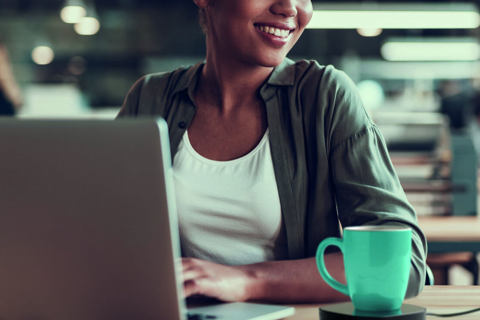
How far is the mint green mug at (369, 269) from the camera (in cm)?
87.2
